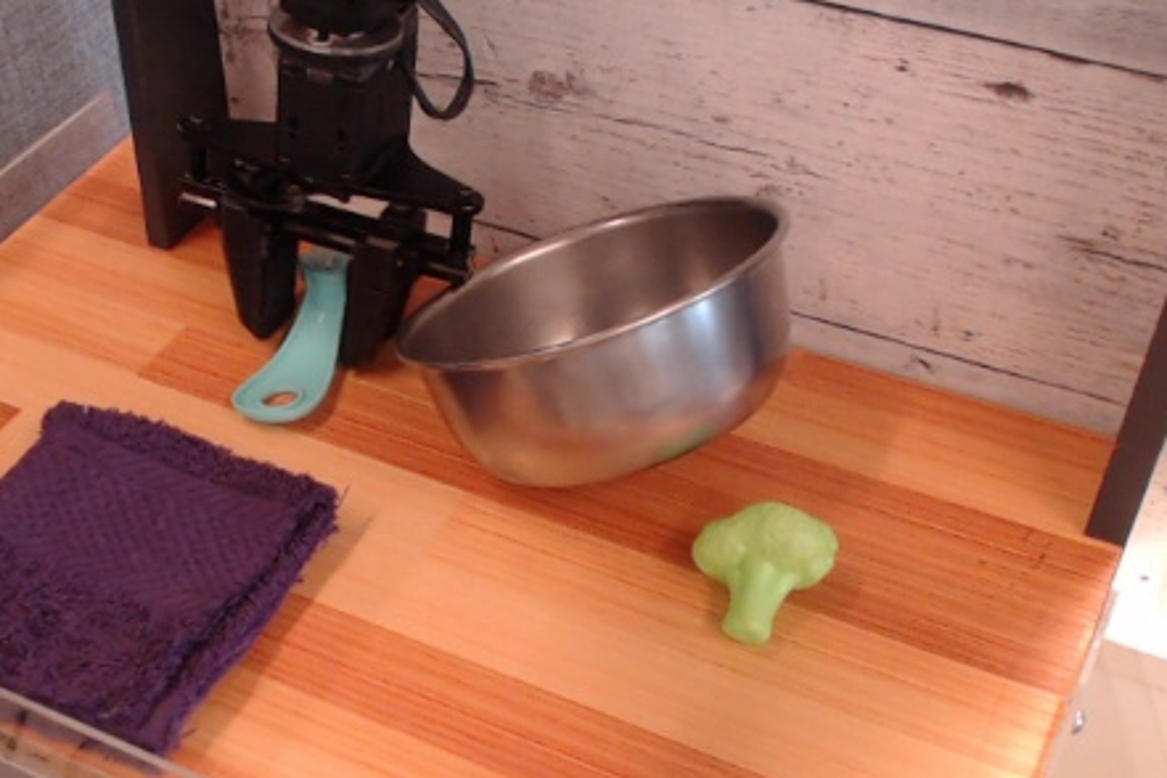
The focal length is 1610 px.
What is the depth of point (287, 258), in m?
0.55
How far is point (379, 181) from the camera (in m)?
0.50
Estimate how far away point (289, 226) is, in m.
0.52
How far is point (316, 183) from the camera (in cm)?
49.6
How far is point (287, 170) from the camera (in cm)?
49.9
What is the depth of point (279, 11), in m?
0.48
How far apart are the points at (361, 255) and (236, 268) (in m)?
0.05
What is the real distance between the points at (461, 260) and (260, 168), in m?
0.07
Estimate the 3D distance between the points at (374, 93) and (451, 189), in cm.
3.7
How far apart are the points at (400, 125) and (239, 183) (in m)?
0.06
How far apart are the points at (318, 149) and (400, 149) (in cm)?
3.5
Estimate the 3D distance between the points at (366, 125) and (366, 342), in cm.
7.2
